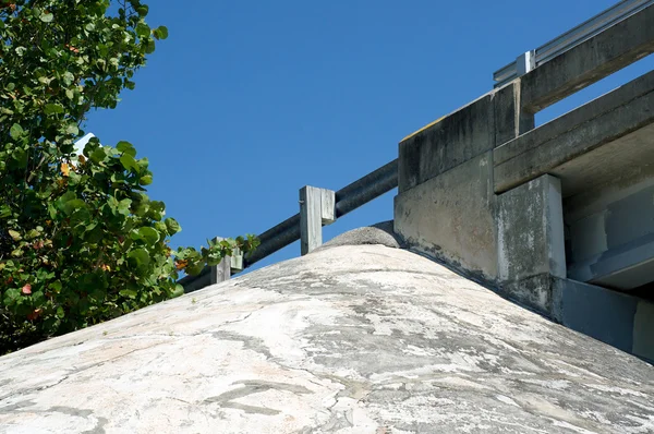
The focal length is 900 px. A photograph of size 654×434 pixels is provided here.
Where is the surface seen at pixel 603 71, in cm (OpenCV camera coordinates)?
(183, -96, 594)

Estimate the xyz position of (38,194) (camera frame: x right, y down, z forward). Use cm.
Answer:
(-209, -16, 650)

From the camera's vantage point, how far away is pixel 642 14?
5727mm

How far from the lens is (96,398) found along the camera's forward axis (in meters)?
3.36

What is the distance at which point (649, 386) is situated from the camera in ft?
14.5

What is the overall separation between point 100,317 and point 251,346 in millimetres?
2920

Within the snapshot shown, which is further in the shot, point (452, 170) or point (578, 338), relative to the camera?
point (452, 170)

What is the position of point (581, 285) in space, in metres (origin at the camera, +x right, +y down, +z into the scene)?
(1.67, 0.45, 5.88)

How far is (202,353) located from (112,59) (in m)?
3.93

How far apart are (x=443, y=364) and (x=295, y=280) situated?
5.90ft

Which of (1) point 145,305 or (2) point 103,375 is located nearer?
(2) point 103,375

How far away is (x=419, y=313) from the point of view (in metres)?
4.80

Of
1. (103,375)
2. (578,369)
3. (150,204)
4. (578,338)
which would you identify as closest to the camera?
(103,375)

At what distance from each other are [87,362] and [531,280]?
10.0 feet

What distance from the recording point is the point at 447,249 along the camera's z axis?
6.60 metres

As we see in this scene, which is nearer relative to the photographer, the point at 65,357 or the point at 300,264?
the point at 65,357

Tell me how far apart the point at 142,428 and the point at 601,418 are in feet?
5.78

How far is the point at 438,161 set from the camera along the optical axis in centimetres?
689

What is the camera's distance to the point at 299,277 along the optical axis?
5.66 meters

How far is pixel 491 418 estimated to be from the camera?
10.5ft

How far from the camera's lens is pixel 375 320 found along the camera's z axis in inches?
179

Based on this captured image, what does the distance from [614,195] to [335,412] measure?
353 cm

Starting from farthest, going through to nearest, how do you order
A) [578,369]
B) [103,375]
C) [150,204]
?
[150,204] → [578,369] → [103,375]
